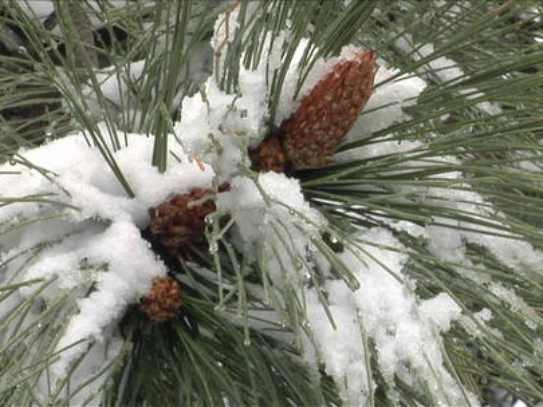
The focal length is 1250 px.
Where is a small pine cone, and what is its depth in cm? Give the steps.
Position in the image: (329, 113)
Edge pixels: (291, 165), (372, 52)
Apparent size = √((372 - 291)² + (165 - 52)²) = 139 px
Actual size ≈ 4.6 cm
Distance = focal length · actual size / apparent size = 1250 · 4.6 / 139 = 41.4 cm
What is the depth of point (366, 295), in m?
0.384
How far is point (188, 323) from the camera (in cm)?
42.7
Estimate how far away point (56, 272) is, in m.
0.395
